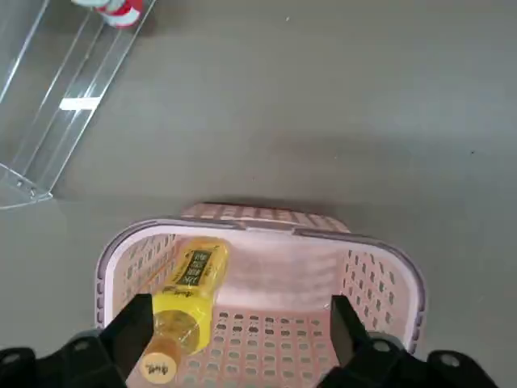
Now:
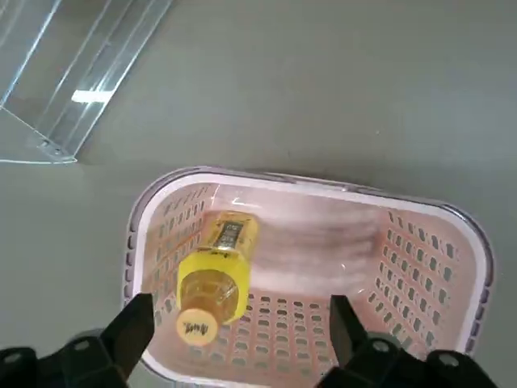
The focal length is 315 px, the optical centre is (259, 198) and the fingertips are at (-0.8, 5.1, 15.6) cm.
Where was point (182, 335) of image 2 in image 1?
[145, 375]
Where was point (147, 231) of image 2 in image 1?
[114, 277]
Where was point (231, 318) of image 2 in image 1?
[194, 351]
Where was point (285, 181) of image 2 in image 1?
[238, 228]
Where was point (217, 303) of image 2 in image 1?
[179, 342]
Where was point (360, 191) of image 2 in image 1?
[305, 234]
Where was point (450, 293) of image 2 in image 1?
[393, 316]
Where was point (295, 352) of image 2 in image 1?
[262, 370]
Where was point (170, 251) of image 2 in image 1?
[141, 286]
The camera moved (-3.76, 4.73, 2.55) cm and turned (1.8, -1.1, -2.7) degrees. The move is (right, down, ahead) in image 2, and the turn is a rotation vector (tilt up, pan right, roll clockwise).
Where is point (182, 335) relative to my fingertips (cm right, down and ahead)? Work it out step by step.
In image 1: (145, 375)
Lens distortion: small
Corrected for the turn = (145, 375) rotated by (-1.8, 1.1, 2.7) degrees = (141, 381)
Disparity in y = 381 - 335 = 46 px
Pixels from centre = 381 - 198 = 183 px
Depth = (focal length * move down - pixels from centre * move ahead) / disparity = (315 * 4.73 - 183 * 2.55) / 46 = (1489.95 - 466.65) / 46 = 1023.3 / 46 = 22.2 cm
Right of the camera = (x - centre x) * depth / focal length = (182 - 259) * 22.2 / 315 = -5.4 cm
Down from the camera = (y - centre y) * depth / focal length = (335 - 198) * 22.2 / 315 = 9.7 cm
From the fingertips = (right, down, depth) - fingertips = (-5.4, 9.7, 22.2) - (-0.8, 5.1, 15.6) = (-4.6, 4.6, 6.6) cm
Between the fingers? no
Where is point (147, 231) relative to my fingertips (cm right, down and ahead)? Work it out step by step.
In image 1: (114, 277)
Lens distortion: small
Corrected for the turn = (114, 277) rotated by (-1.8, 1.1, 2.7) degrees = (116, 280)
Disparity in y = 280 - 231 = 49 px
Pixels from centre = 280 - 198 = 82 px
Depth = (focal length * move down - pixels from centre * move ahead) / disparity = (315 * 4.73 - 82 * 2.55) / 49 = (1489.95 - 209.1) / 49 = 1280.85 / 49 = 26.1 cm
Right of the camera = (x - centre x) * depth / focal length = (147 - 259) * 26.1 / 315 = -9.3 cm
Down from the camera = (y - centre y) * depth / focal length = (231 - 198) * 26.1 / 315 = 2.7 cm
From the fingertips = (right, down, depth) - fingertips = (-9.3, 2.7, 26.1) - (-0.8, 5.1, 15.6) = (-8.5, -2.4, 10.5) cm
Between the fingers? no
